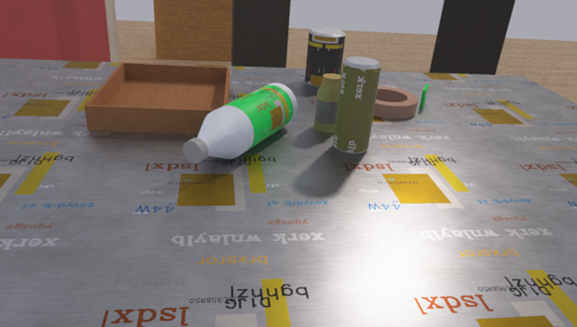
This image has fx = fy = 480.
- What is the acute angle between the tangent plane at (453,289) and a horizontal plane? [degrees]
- 0 degrees
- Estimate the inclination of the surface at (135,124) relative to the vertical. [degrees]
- 0 degrees
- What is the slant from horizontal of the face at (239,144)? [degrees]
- 84 degrees
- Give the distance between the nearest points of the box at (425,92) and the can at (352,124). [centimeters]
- 22.3cm
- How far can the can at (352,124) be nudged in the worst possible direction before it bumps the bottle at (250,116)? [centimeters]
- 7.4cm
